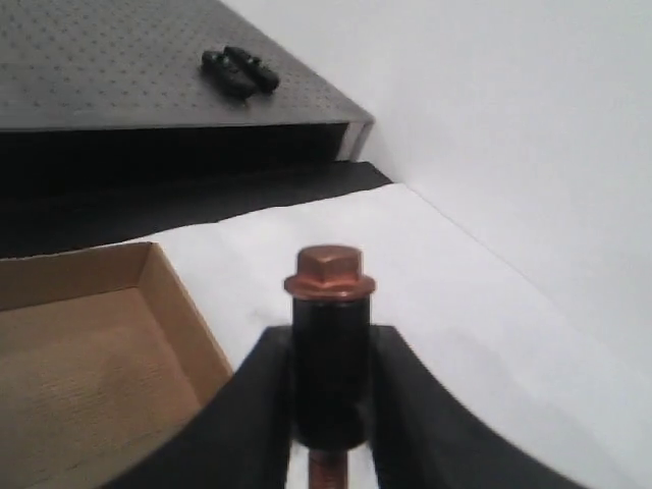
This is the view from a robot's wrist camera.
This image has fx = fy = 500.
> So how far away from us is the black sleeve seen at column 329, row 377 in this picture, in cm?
10.4 centimetres
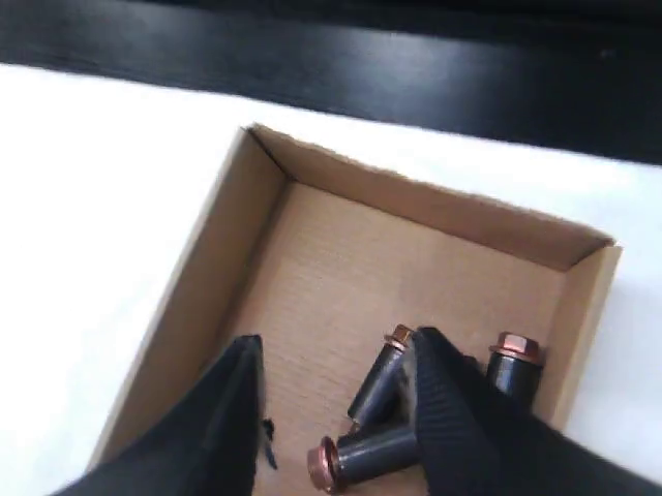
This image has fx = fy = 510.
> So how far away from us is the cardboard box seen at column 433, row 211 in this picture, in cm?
20.6 centimetres
